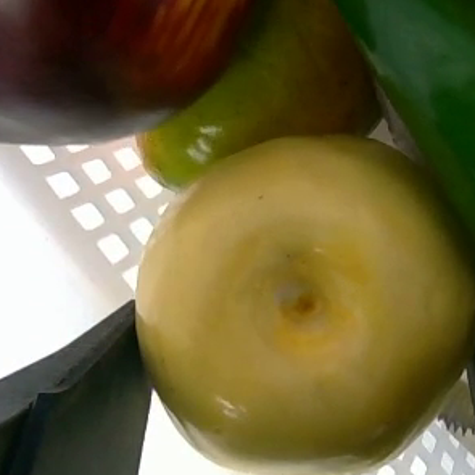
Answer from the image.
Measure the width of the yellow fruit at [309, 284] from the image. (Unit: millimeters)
62mm.
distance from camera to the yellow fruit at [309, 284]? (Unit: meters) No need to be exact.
0.11m.
